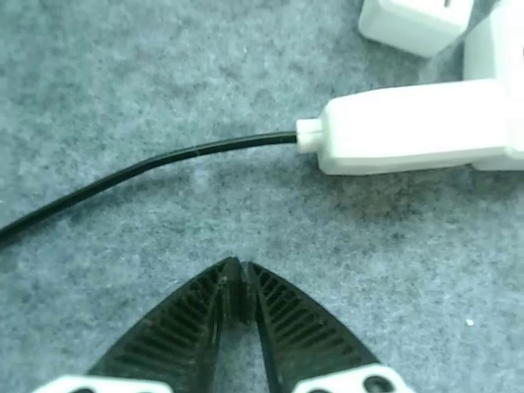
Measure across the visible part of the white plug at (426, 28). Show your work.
Actual size ≈ 3.3 cm
Edge pixels: (359, 28), (466, 28)
Size in pixels = 466 - 359 = 107 px
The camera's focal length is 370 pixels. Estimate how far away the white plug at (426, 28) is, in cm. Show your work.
Depth = focal length · actual size / size in pixels = 370 · 3.3 / 107 = 11.4 cm
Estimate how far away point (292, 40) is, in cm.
12.6
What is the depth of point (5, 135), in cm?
11.8
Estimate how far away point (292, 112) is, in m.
0.125
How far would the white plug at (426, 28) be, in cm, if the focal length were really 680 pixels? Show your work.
Depth = focal length · actual size / size in pixels = 680 · 3.3 / 107 = 21.0 cm
